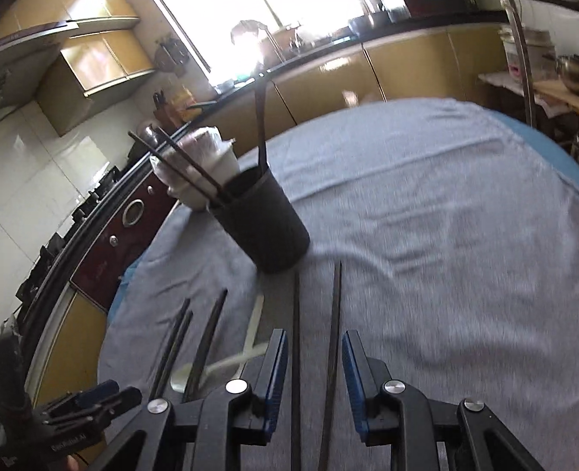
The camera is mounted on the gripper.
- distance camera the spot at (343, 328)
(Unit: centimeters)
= 21.0
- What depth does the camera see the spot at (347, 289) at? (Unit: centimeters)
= 23.7
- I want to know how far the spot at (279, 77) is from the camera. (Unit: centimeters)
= 102.7
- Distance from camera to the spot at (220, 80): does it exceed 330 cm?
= no
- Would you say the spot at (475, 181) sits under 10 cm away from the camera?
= no
